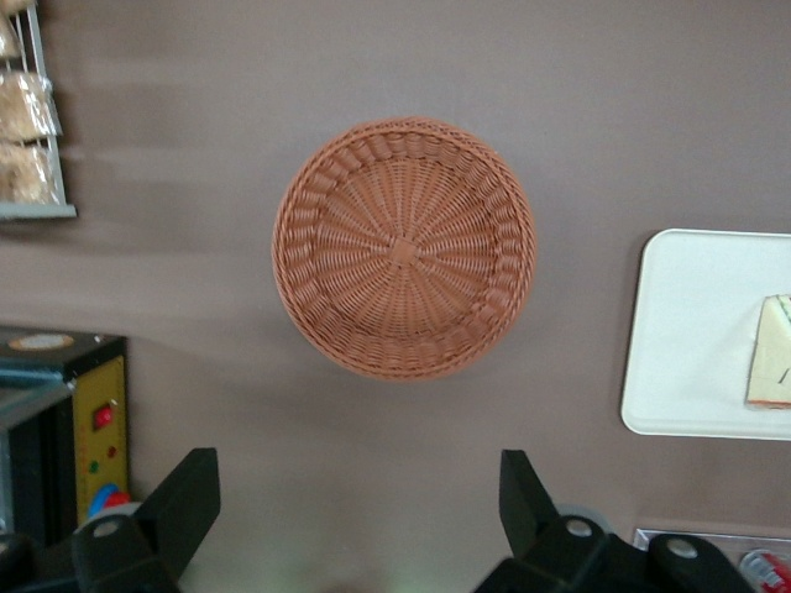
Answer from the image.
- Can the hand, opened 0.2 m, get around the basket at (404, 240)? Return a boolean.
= False
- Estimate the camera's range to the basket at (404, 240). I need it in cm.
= 57.2
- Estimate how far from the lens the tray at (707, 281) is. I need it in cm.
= 58.9
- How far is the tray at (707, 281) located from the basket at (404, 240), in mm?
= 378
